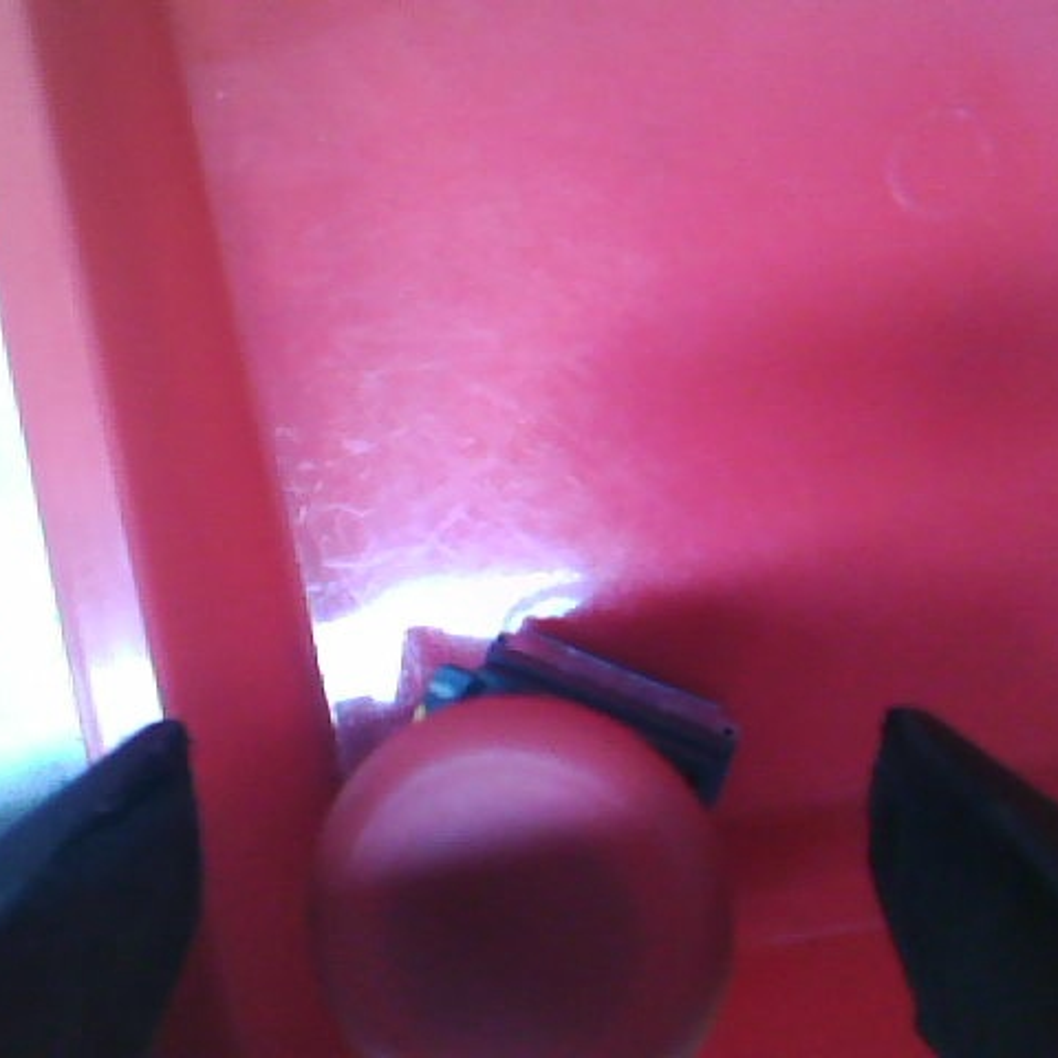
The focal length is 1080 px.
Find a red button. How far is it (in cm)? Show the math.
Pixel: (525, 871)
Endpoints: (318, 876), (724, 876)
Size in the image = 724 − 318 = 406 px
Physical size ≈ 3.7 cm
Depth = focal length × physical size ÷ size in the image = 1080 × 3.7 ÷ 406 = 9.8 cm
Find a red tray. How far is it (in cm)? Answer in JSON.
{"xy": [761, 333], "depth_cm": 17.4}
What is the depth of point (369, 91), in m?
0.183
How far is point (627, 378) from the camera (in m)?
0.176
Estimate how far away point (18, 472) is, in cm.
19.1
